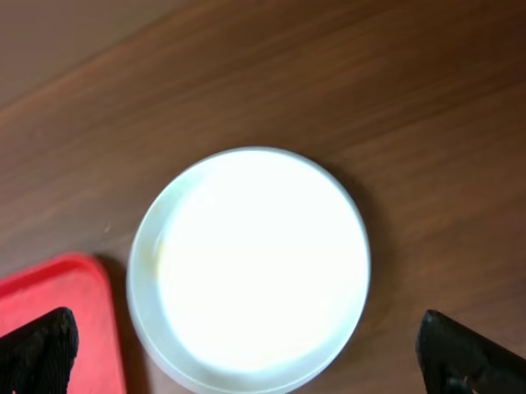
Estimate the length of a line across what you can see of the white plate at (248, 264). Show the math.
Real size ≈ 18.5 cm
Edge pixels: (128, 270), (369, 270)
Size in the image = 369 - 128 = 241 px
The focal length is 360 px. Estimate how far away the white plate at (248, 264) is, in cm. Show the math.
Distance = focal length · real size / size in the image = 360 · 18.5 / 241 = 27.6 cm
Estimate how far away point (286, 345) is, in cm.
25.8
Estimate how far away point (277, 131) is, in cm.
32.1
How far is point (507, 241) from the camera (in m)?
0.244
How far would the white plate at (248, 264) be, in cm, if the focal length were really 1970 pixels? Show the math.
Distance = focal length · real size / size in the image = 1970 · 18.5 / 241 = 151.2 cm
